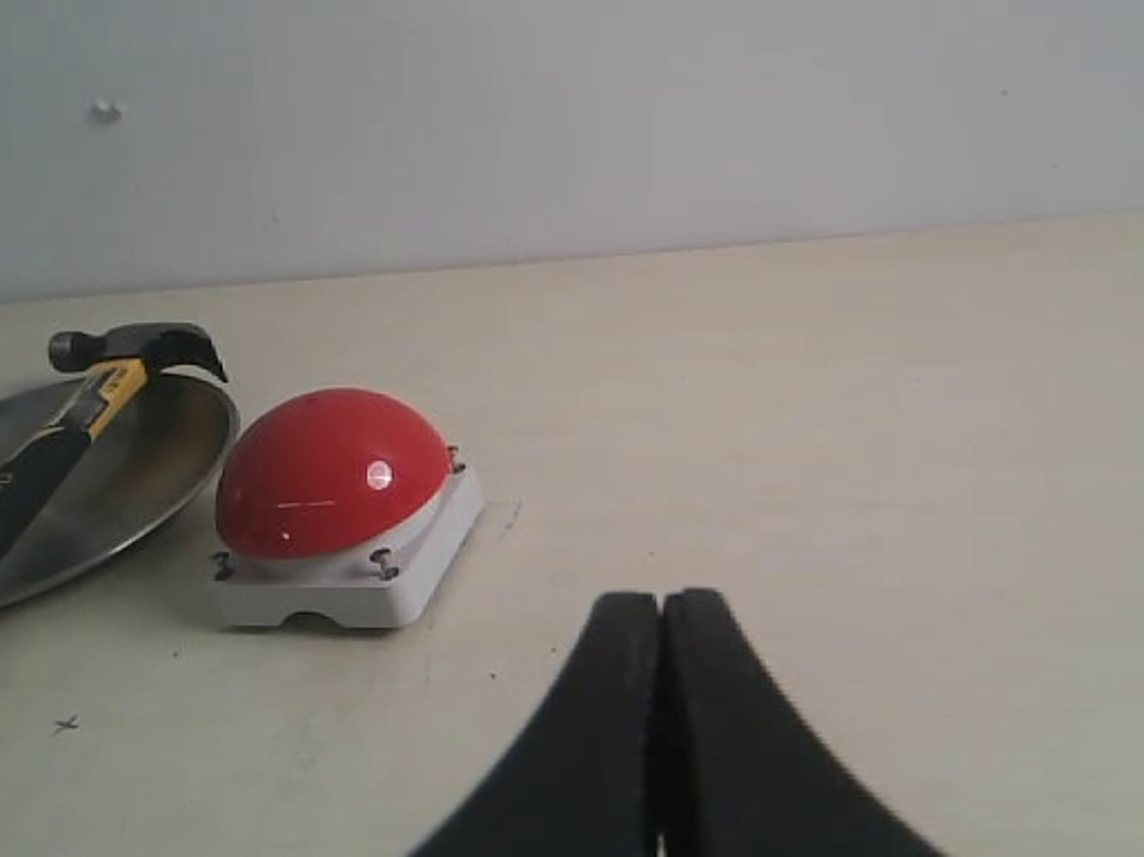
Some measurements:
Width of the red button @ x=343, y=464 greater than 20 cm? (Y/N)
N
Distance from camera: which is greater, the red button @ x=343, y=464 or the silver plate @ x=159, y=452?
the silver plate
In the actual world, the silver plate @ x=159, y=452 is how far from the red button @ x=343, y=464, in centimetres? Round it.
around 20 cm
